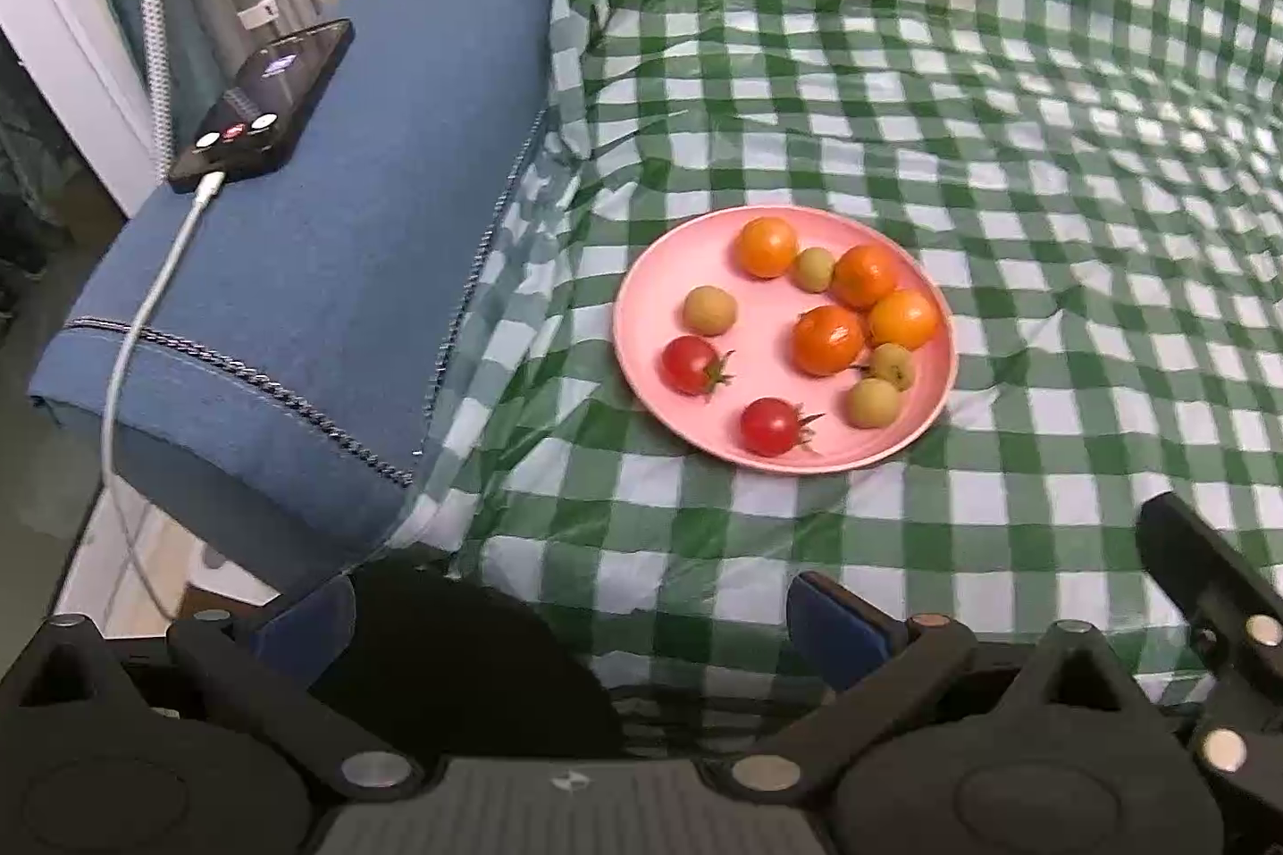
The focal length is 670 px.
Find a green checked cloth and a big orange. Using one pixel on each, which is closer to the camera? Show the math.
Green checked cloth: pixel (1021, 46), depth ≈ 50.3 cm
Big orange: pixel (827, 340), depth ≈ 33.6 cm
Depths: 33.6 < 50.3
Closer to the camera: big orange
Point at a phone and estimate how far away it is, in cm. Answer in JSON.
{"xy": [247, 135], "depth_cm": 29.5}
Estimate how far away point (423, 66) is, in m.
0.366
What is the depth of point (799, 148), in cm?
46.4
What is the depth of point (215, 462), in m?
0.230
